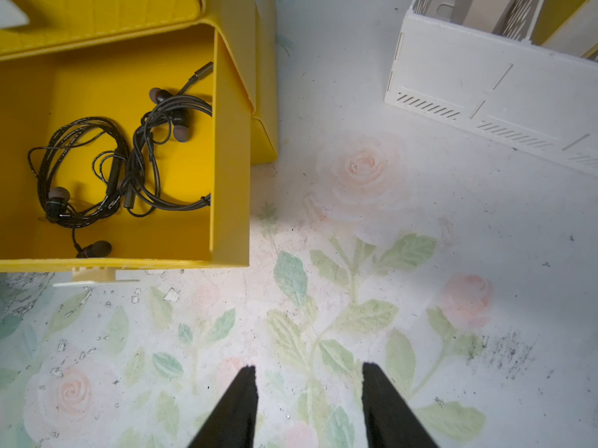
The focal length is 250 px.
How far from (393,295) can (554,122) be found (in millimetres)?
185

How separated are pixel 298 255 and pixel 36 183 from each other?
0.225m

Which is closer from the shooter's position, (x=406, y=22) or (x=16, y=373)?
(x=406, y=22)

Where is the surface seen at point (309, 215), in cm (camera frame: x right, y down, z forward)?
(1.1, -0.7, 26.0)

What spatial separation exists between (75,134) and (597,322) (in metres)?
0.456

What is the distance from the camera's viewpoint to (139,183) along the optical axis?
0.634 ft

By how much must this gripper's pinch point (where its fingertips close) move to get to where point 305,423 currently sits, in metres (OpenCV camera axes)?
(0.004, 0.113, 0.126)

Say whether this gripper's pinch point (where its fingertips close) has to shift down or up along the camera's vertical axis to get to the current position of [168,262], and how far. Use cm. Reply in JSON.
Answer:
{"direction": "up", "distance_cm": 3.7}

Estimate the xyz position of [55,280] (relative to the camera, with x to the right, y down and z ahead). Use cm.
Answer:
(-27.5, 6.0, 28.6)

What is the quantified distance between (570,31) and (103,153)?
38.0 cm

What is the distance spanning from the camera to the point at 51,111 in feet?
0.701

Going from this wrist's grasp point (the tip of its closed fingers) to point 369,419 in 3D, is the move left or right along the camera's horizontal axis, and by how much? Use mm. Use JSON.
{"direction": "right", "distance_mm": 21}

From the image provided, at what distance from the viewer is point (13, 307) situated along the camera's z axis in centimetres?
28.6

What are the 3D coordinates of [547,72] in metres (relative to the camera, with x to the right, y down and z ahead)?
(0.173, -0.099, 0.176)

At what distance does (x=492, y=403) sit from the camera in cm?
20.3

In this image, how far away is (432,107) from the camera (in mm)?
250

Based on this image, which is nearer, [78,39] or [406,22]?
[78,39]

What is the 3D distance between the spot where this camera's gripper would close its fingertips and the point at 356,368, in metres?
0.154

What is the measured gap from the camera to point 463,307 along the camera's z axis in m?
0.222

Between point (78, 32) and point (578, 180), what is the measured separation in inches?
15.27

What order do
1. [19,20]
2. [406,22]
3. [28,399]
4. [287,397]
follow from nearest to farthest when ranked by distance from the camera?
[19,20] → [406,22] → [287,397] → [28,399]

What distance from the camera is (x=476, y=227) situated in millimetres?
235

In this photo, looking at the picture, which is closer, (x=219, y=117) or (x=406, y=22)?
(x=219, y=117)

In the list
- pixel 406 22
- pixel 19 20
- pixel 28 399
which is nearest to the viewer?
pixel 19 20

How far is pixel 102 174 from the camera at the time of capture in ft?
0.665

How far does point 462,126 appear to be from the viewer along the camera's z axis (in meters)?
0.252

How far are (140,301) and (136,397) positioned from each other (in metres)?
0.085
